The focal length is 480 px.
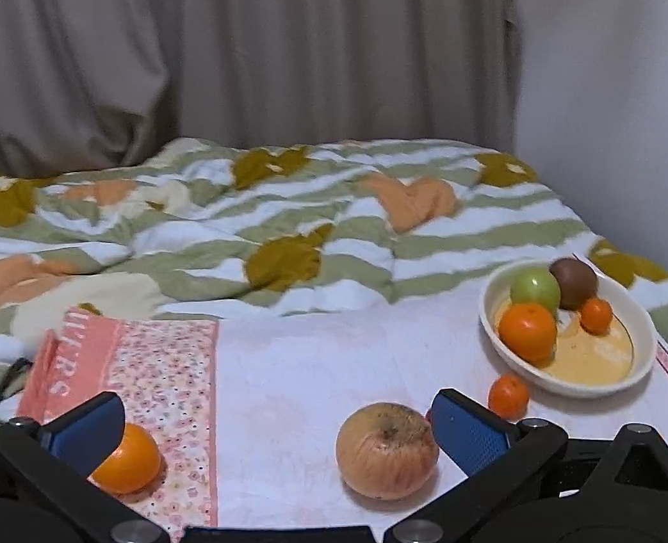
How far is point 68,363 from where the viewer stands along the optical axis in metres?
0.430

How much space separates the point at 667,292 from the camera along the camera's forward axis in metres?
0.650

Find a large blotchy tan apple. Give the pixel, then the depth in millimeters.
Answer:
(387,451), 295 millimeters

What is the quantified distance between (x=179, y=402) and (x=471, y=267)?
0.646m

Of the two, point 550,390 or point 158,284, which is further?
point 158,284

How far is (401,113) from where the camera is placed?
60.95 inches

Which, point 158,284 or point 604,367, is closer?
point 604,367

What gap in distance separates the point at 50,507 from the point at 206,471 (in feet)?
1.014

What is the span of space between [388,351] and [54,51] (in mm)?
1278

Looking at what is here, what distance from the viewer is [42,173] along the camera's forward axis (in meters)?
1.260

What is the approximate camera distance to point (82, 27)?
41.66 inches

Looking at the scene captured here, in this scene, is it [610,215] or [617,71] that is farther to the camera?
[610,215]

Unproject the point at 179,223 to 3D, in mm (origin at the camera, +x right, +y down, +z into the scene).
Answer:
(-327, -105, 980)

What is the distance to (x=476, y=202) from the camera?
1075 mm

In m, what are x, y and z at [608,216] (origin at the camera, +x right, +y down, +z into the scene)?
(0.727, -0.147, 1.107)

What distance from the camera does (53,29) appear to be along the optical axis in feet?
3.477

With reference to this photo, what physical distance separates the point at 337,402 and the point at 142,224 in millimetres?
746

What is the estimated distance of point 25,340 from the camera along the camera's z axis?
69.1 centimetres
